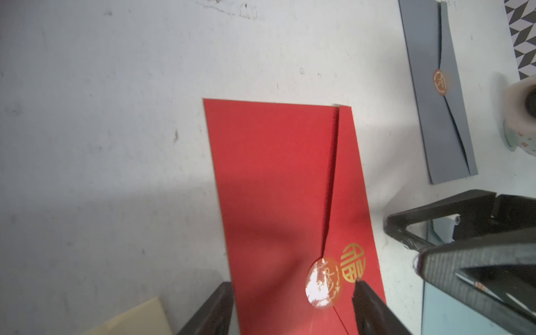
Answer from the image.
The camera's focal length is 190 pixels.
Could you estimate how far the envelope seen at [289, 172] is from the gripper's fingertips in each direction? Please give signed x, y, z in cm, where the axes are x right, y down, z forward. (0.4, -5.5, 3.0)
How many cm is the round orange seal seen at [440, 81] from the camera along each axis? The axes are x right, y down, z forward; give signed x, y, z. (19.1, -11.3, 23.0)
